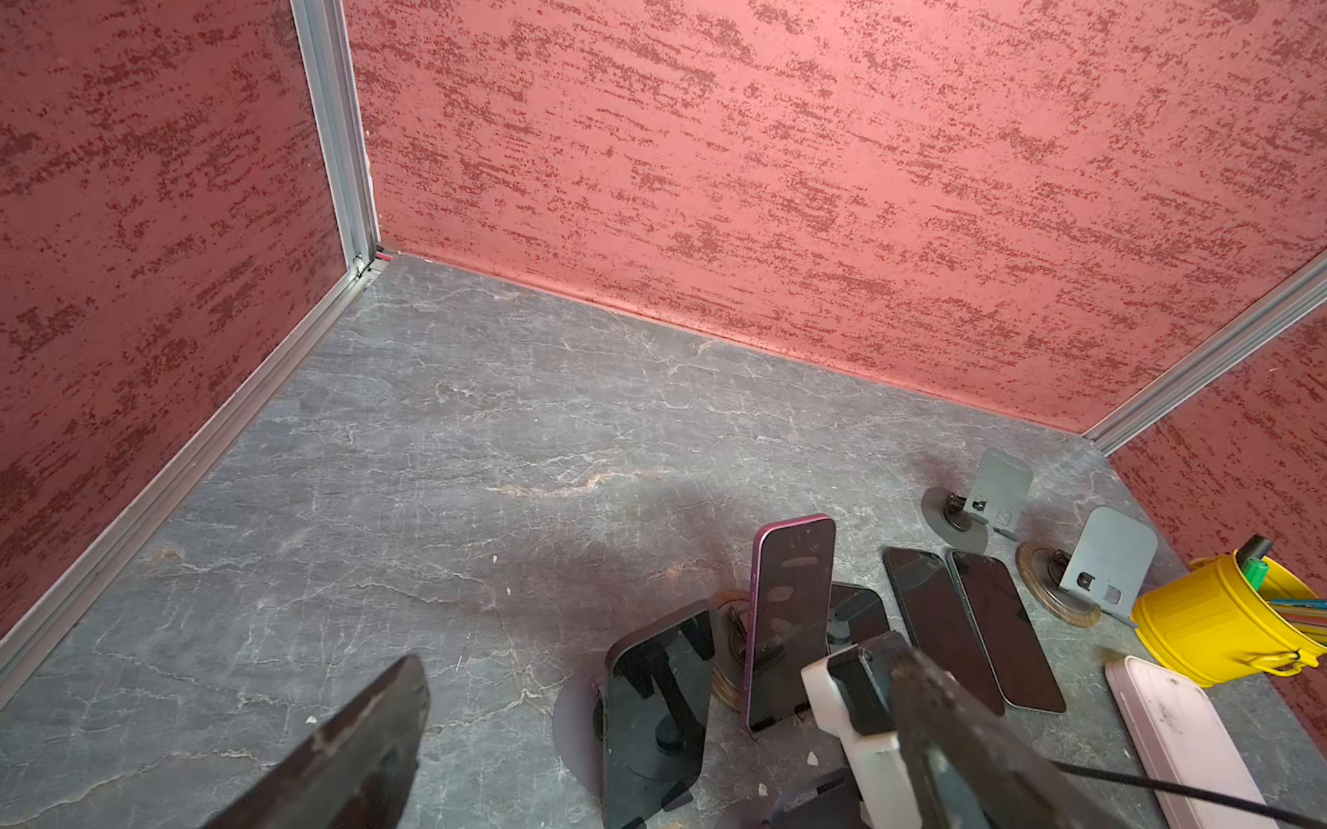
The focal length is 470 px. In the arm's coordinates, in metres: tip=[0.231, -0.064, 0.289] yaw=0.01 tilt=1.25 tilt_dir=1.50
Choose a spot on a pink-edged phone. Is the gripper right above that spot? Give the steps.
Pink-edged phone: pixel (795, 545)
Where the gripper would land: below the picture
Gap right in the picture: about 0.141 m
Gap up in the picture: about 0.135 m
Picture right, in the arm's axes = (cos(yaw), sin(yaw)) = (cos(0.01), sin(0.01)) = (1.000, 0.010)
Picture up, in the arm's axes = (-sin(yaw), cos(yaw)) = (-0.010, 1.000)
Move = gap right * picture right + gap up * picture up = 0.141 * (1.000, 0.010) + 0.135 * (-0.010, 1.000) = (0.140, 0.136) m
Goal = tip + move = (0.231, -0.064) + (0.140, 0.136) = (0.371, 0.072) m
Length of the move = sqrt(0.140^2 + 0.136^2) = 0.195 m
Lined up (within 0.02 m)? 0.195 >= 0.02, so no
